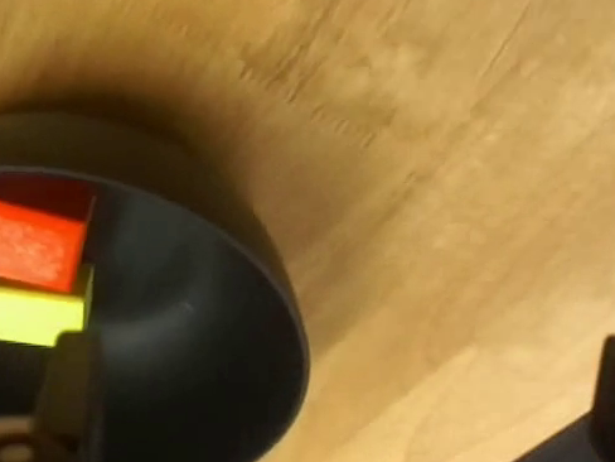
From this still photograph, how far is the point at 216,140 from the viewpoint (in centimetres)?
32.7

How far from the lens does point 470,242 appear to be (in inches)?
14.27

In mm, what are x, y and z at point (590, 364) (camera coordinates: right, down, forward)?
(118, 57, 412)

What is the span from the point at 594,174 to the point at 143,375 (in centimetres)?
19.5

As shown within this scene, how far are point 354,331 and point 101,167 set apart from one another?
0.525ft

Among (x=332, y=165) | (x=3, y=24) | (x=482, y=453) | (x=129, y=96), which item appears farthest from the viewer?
(x=482, y=453)

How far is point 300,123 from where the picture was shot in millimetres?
324

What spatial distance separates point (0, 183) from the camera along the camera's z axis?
300 mm

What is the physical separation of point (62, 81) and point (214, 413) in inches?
5.84

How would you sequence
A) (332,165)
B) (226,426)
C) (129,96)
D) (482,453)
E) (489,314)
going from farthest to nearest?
(482,453) > (489,314) > (226,426) > (332,165) > (129,96)

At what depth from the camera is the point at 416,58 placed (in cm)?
30.8

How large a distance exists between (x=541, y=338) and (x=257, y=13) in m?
0.192

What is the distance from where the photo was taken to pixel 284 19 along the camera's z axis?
29.7cm

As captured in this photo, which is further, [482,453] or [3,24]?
[482,453]

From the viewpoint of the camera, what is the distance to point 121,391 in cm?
39.3

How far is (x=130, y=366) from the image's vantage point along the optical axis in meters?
0.393

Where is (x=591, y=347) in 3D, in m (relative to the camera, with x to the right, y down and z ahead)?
(0.116, 0.049, 0.405)

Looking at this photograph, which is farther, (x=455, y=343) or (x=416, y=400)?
(x=416, y=400)

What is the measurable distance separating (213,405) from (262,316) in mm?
53

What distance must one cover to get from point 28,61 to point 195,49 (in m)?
0.057

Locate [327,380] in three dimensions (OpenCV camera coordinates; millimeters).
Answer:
(8, 67, 418)

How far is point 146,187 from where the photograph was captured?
0.275 m

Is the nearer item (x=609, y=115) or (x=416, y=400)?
(x=609, y=115)
